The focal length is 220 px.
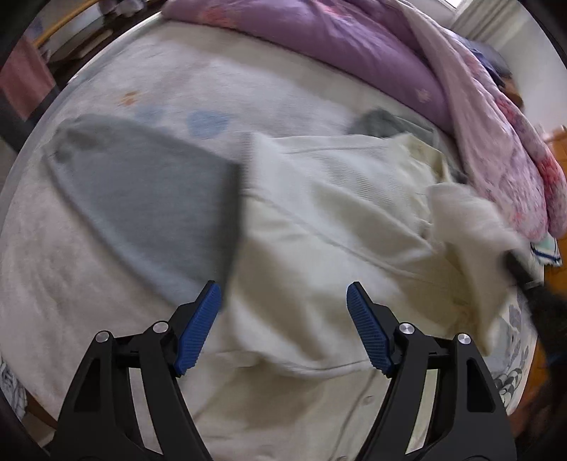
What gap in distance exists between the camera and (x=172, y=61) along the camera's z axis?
0.24m

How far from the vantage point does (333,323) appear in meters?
0.18

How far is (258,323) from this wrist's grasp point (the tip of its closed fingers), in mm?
66

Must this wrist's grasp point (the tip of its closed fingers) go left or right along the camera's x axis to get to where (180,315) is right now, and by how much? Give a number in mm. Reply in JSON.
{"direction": "left", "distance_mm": 43}

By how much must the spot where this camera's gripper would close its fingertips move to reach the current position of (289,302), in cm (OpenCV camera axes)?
(0.7, 2.6, 4.4)

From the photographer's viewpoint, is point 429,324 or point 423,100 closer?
point 429,324

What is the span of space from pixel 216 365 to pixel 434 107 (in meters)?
0.59

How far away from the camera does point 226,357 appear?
0.574 ft

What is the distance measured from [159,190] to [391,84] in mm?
458

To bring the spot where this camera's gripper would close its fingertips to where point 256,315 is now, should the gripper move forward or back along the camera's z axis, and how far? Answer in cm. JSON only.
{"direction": "forward", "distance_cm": 4.6}

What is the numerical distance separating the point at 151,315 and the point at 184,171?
0.490ft

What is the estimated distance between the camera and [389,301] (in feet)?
0.68

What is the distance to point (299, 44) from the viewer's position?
12.04 inches

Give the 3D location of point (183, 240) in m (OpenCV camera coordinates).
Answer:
(-0.093, 0.010, 0.192)

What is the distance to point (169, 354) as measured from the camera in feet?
0.20

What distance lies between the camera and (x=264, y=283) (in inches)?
7.04

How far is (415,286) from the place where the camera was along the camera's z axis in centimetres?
21.6

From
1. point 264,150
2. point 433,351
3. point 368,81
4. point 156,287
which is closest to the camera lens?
point 433,351

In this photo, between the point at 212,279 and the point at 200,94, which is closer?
the point at 212,279

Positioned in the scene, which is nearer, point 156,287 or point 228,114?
point 156,287

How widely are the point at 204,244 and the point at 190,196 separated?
5.1 cm

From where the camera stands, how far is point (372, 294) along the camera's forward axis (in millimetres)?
203

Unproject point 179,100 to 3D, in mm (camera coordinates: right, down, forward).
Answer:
(-135, -170, 228)

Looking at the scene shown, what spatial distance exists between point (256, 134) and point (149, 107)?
6.15 inches

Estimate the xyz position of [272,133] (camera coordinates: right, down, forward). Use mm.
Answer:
(-11, -114, 245)

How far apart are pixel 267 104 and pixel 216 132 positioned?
8.3cm

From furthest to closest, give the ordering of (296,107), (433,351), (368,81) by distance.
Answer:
(368,81) → (296,107) → (433,351)
